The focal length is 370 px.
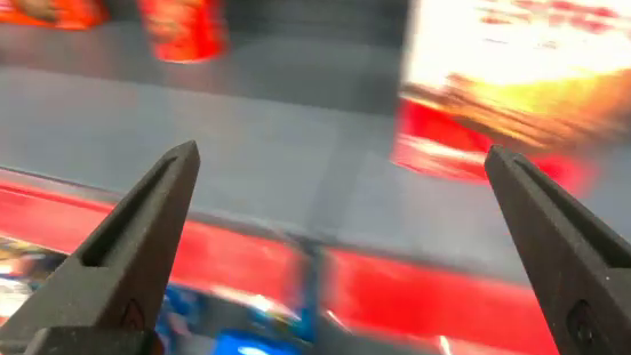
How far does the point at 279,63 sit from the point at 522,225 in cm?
32.7

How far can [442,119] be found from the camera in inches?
8.86

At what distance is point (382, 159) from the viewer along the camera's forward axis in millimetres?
266

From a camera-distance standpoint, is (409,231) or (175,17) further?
(175,17)

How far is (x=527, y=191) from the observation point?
0.10 metres

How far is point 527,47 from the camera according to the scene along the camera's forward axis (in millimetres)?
186

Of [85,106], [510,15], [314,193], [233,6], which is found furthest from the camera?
[233,6]

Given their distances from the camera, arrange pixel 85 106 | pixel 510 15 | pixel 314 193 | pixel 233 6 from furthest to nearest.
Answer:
pixel 233 6, pixel 85 106, pixel 314 193, pixel 510 15

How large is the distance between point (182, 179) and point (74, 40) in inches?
16.46

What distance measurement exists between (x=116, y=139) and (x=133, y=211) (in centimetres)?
22.3

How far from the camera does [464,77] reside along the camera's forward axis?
0.670ft

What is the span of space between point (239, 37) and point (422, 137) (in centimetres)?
29.2

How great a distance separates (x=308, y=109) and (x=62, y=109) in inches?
8.10

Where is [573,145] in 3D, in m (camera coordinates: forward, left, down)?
(0.218, -0.150, -0.019)

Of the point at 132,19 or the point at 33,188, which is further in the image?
the point at 132,19

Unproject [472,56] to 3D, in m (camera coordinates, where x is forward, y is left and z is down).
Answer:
(0.196, -0.083, -0.064)

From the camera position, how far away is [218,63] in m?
0.39

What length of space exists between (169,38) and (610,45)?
34.8cm

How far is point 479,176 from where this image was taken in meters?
0.25

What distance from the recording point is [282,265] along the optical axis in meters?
0.22

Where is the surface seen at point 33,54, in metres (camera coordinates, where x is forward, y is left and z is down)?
(0.393, 0.294, -0.129)

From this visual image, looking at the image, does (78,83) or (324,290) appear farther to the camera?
(78,83)

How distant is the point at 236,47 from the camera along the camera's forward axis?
0.42 metres
